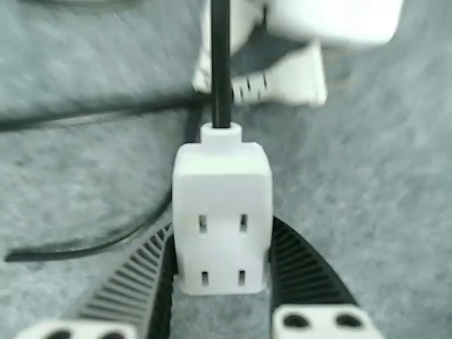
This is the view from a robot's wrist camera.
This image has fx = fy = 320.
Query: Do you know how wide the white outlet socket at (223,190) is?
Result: 3.1 centimeters
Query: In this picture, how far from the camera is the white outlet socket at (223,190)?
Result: 9.6 centimeters
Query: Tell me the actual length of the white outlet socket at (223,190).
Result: 5.6 centimeters
